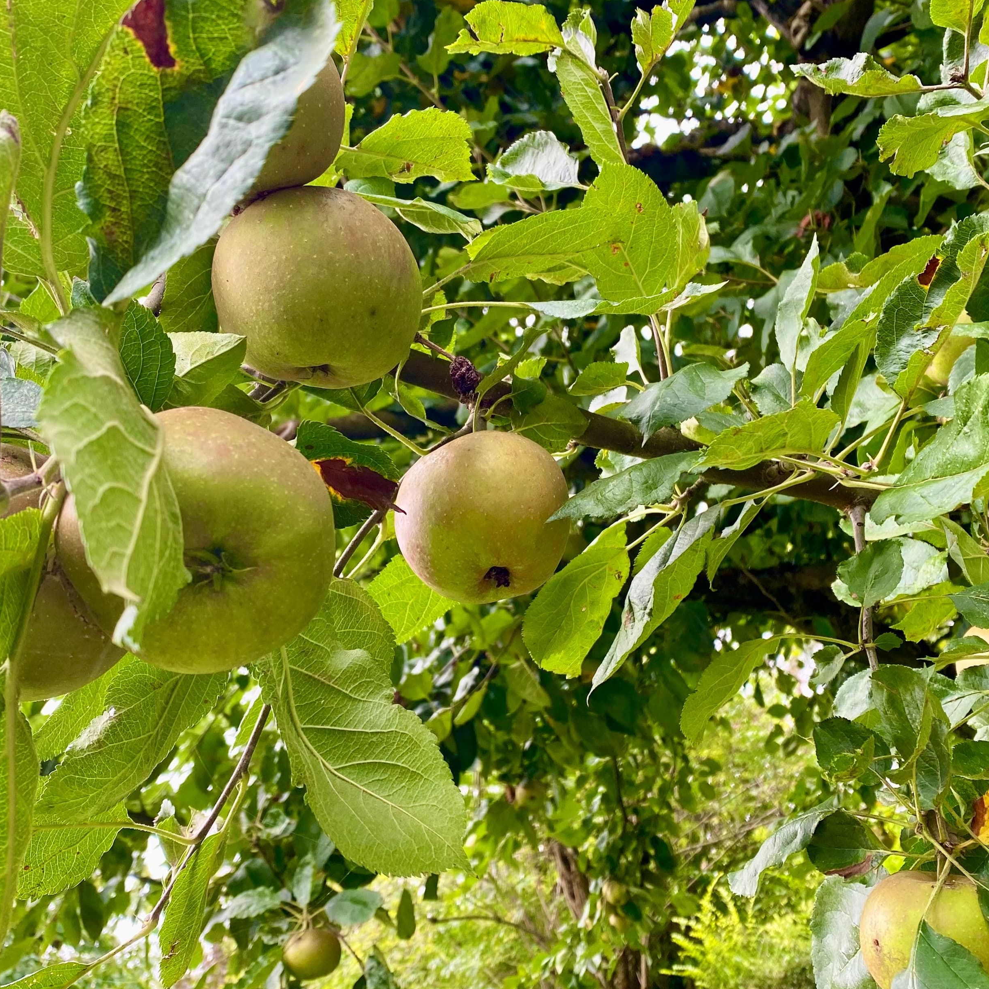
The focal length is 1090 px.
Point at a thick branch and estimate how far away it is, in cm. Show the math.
Pixel: (655, 444)
Edges: (401, 369), (871, 501)
Span in the image = √((871 − 401)² + (501 − 369)²) = 488 px
Real span ≈ 20.0 cm
Depth = focal length × real span ÷ span in the image = 1090 × 20.0 ÷ 488 = 44.7 cm
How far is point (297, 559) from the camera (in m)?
0.281
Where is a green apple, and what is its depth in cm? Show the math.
Pixel: (228, 544)
Edges: (194, 672), (259, 428)
Span in the image = √((259 − 194)² + (672 − 428)²) = 253 px
Real span ≈ 6.4 cm
Depth = focal length × real span ÷ span in the image = 1090 × 6.4 ÷ 253 = 27.6 cm
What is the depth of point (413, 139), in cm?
40.0
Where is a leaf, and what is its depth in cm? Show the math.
Pixel: (114, 472)
Edges: (70, 316), (155, 616)
Span in the image = √((155 − 70)² + (616 − 316)²) = 312 px
Real span ≈ 6.0 cm
Depth = focal length × real span ÷ span in the image = 1090 × 6.0 ÷ 312 = 21.0 cm
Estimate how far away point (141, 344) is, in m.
0.279
